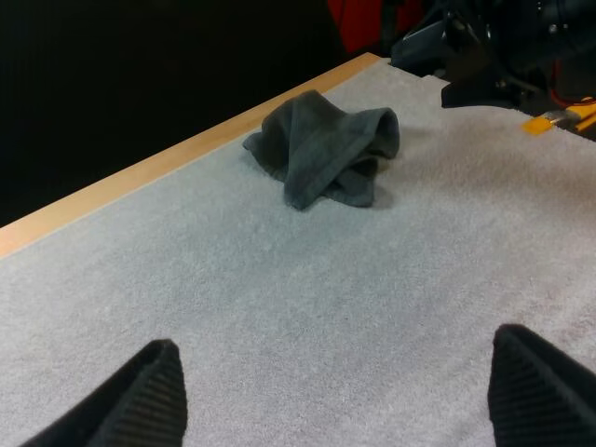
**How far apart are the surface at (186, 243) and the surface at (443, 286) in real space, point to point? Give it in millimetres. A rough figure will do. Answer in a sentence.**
It comes to 275 mm.

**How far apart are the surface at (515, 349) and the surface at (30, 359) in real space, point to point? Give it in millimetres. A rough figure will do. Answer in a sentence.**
It comes to 527 mm.

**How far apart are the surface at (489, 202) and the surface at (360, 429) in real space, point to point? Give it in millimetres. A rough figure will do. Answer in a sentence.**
It comes to 292 mm.

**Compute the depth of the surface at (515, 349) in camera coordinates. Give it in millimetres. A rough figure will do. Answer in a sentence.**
That's 92 mm.

